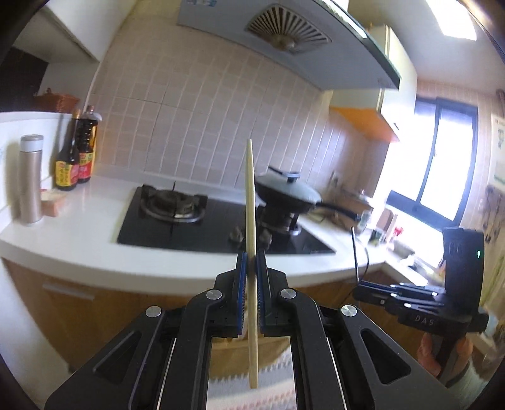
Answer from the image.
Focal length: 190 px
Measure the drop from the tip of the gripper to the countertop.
About 18.6 cm.
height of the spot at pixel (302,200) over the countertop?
About 15.2 cm.
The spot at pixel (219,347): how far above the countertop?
About 2.7 cm.
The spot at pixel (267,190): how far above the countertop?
About 13.8 cm.
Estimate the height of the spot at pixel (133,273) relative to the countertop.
About 0.0 cm.
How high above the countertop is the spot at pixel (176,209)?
About 2.2 cm.
